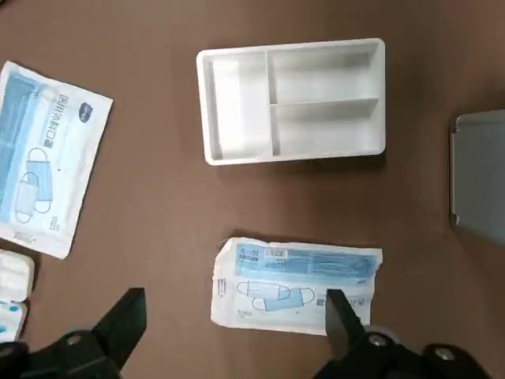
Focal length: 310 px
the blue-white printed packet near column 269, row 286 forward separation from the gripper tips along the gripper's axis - 27.8 centimeters.
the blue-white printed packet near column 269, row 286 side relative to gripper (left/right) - Right.
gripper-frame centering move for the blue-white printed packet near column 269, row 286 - Right by 2.6 centimeters, then down by 12.0 centimeters.
